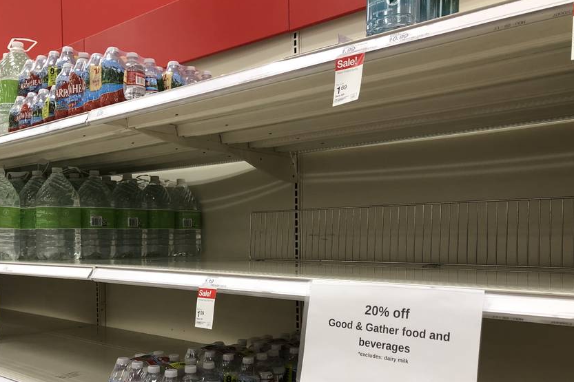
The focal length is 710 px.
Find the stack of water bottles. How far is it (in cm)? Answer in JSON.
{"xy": [62, 217], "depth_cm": 208.6}
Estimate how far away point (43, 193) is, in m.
2.183
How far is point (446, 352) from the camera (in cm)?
114.7
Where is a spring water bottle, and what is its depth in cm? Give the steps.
Position in the image: (57, 218)
Endpoints: (56, 259), (57, 168)
Size in pixels = √((57 − 56)² + (259 − 168)²) = 91 px
Real size ≈ 27.5 cm
Depth = focal length × real size ÷ size in pixels = 710 × 27.5 ÷ 91 = 214.6 cm
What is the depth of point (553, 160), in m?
1.500
